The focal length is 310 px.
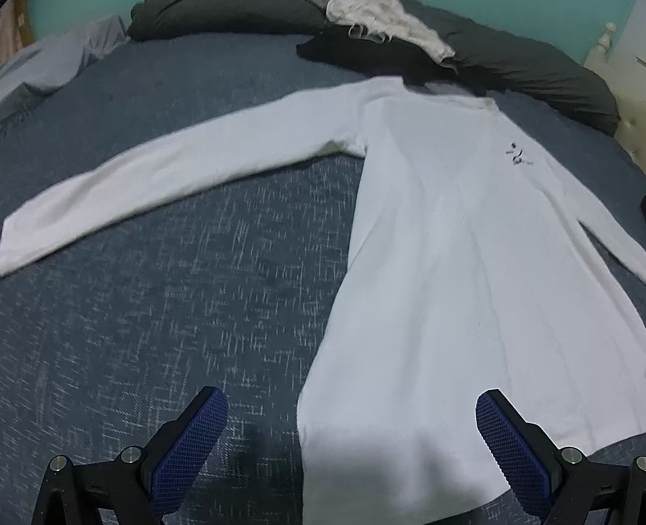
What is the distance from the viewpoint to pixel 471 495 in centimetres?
13.3

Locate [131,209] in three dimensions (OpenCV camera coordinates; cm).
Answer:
(-17.6, -5.3, 23.9)

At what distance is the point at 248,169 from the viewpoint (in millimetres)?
283

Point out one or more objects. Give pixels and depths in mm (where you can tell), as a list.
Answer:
- black garment [365, 55]: 504 mm
- dark grey duvet [224, 6]
- crumpled white garment [385, 18]
- blue patterned bedcover [153, 333]: 182 mm
- white long-sleeved shirt [474, 284]: 239 mm

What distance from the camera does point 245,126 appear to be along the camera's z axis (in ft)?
1.053

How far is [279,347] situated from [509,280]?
0.706 feet

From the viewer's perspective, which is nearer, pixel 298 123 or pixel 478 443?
pixel 478 443

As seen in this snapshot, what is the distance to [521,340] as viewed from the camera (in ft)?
0.693

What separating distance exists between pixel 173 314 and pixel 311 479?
14.0cm

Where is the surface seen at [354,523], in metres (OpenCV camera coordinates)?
(0.014, 0.143, 0.122)

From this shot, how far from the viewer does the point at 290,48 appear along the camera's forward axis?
0.591m

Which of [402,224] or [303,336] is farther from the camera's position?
[402,224]

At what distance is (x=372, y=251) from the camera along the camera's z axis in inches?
9.55

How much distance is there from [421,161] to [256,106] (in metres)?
0.233

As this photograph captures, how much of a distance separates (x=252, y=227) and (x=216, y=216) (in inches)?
1.37

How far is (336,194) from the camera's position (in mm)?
288

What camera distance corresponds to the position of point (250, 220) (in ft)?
0.843

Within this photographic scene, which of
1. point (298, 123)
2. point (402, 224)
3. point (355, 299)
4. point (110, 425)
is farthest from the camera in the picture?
point (298, 123)
